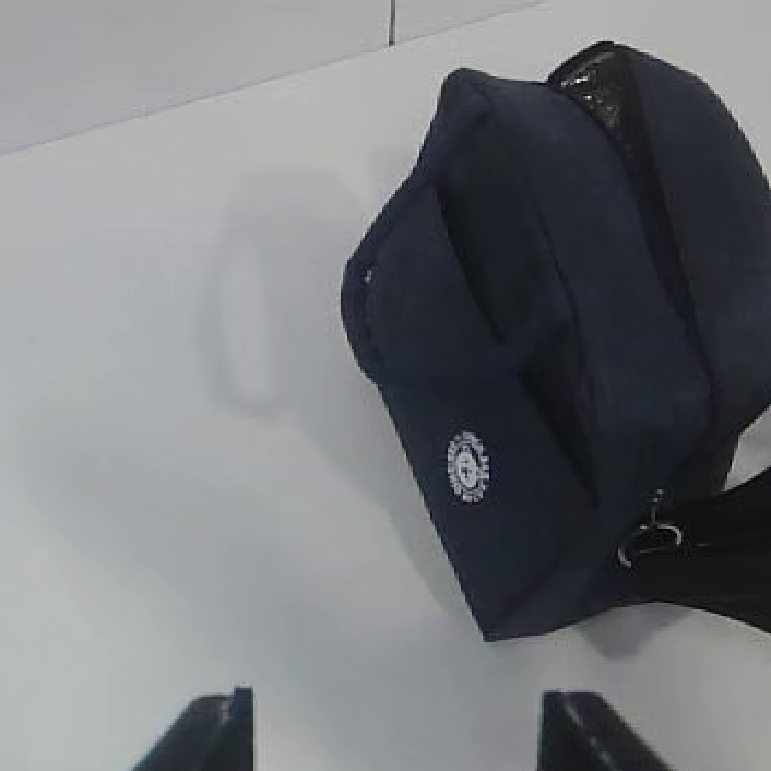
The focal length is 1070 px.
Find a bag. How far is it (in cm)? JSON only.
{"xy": [575, 372], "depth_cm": 43.6}
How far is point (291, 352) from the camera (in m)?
0.658
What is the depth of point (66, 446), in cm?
62.1
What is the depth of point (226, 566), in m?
0.584
